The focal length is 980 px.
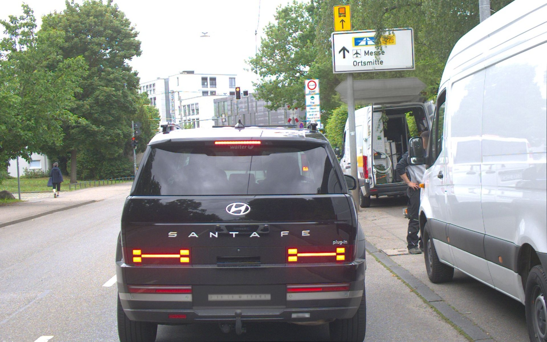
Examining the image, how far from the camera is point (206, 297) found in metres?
6.44

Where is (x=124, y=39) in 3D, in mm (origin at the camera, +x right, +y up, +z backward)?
(-9537, 8236, -63173)

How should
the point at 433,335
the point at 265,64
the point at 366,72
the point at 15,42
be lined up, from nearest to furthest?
the point at 433,335
the point at 366,72
the point at 15,42
the point at 265,64

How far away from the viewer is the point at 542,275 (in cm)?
666

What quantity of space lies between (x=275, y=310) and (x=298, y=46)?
58.3m

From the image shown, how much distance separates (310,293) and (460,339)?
1954 millimetres

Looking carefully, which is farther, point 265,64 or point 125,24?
point 265,64

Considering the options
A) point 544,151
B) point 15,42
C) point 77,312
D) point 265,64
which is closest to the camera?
point 544,151

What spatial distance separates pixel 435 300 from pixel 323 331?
335 cm

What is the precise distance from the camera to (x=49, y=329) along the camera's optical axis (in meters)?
8.49

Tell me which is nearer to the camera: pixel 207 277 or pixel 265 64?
pixel 207 277

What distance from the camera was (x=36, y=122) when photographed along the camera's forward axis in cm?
3812

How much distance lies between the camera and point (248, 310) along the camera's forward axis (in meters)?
6.66

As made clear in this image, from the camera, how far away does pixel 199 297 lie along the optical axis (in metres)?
6.62

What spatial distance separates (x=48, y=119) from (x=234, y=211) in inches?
1235

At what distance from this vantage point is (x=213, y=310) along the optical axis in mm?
6680

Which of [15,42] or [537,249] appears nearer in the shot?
[537,249]

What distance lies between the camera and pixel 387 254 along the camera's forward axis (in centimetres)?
1460

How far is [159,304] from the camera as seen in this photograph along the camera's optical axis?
22.1 ft

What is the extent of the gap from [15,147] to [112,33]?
80.9 ft

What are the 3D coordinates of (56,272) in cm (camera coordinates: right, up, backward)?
(-284, -138, -1288)

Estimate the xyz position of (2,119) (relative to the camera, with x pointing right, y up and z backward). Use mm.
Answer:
(-9383, 1672, -34046)

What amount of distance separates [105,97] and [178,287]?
53967 mm
